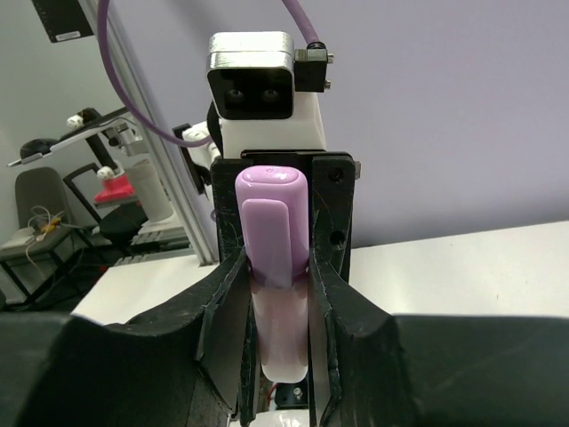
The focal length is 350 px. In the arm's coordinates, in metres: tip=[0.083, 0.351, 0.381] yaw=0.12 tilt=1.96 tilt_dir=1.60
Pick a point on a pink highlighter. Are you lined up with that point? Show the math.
Pink highlighter: pixel (271, 191)
Where the gripper would land if it went straight down: below the picture
Offset right in the picture ≈ 0.008 m
Offset up in the picture ≈ -0.020 m (measured parallel to the ground, though from here the point appears above the landing spot)
Picture right, in the arm's axes = (cos(yaw), sin(yaw)) = (cos(0.12), sin(0.12)) = (0.993, 0.120)
Picture up, in the arm's axes = (-sin(yaw), cos(yaw)) = (-0.120, 0.993)
Move = offset right · picture right + offset up · picture up = 0.008 · (0.993, 0.120) + (-0.020) · (-0.120, 0.993) = (0.010, -0.019) m
Goal = tip + move = (0.083, 0.351) + (0.010, -0.019) = (0.093, 0.332) m
Distance to move = √(0.010² + (-0.019)²) = 0.021 m
Lined up (within 0.02 m)? 0.021 ≥ 0.02, so no
